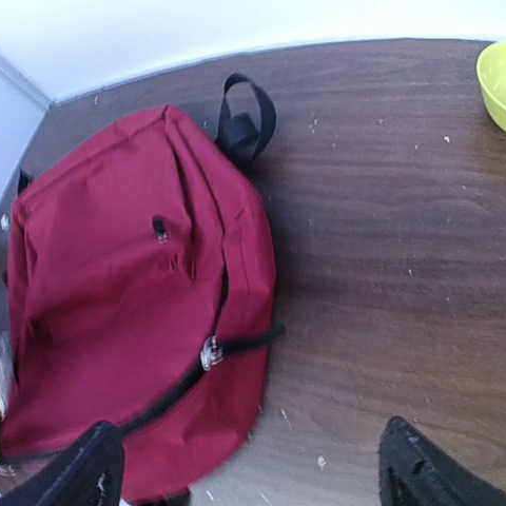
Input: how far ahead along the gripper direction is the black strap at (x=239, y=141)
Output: 11 in.
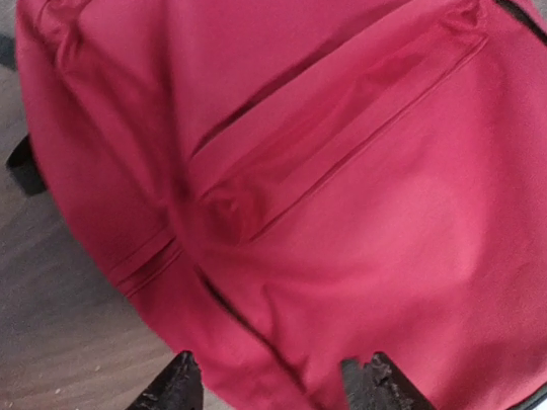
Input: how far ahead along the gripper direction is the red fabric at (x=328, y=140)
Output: 4 in.
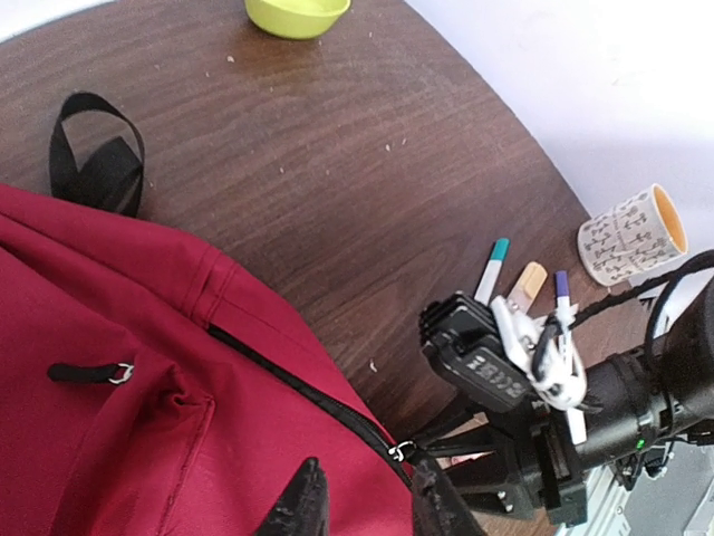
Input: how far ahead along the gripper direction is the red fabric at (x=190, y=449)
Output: 2 in.
